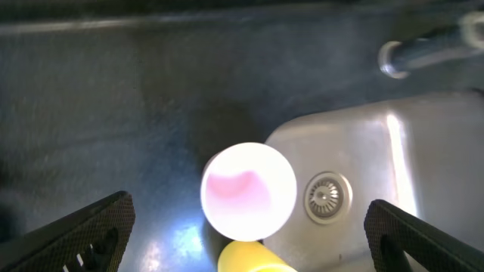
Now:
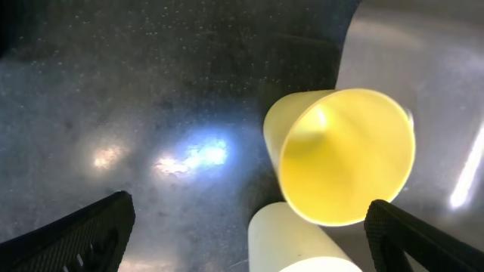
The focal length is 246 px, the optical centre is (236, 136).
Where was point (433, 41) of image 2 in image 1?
[318, 168]
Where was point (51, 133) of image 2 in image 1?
out of view
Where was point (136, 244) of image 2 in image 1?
out of view
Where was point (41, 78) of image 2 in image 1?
out of view
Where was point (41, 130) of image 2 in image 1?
out of view
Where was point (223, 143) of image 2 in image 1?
out of view
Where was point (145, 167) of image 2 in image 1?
out of view
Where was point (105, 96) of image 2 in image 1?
out of view
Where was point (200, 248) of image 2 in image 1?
out of view
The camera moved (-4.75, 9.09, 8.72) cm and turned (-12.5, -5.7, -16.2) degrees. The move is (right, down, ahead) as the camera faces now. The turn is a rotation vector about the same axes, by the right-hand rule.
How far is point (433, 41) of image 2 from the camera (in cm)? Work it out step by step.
Match in image 1: (318, 168)
Lens distortion: small
Corrected for the turn = (318, 168) rotated by (12.5, 5.7, 16.2) degrees = (339, 141)
Disparity in y = 141 − 41 = 100 px
Pixels from centre = 141 − 136 = 5 px
Depth = (focal length × move down − pixels from centre × move ahead) ÷ disparity = (246 × 9.09 − 5 × 8.72) ÷ 100 = (2236.14 − 43.6) ÷ 100 = 2192.54 ÷ 100 = 21.9 cm
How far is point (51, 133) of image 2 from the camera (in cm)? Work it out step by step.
Match in image 1: out of view, so can't triangulate
Estimated depth ≈ 18.1 cm
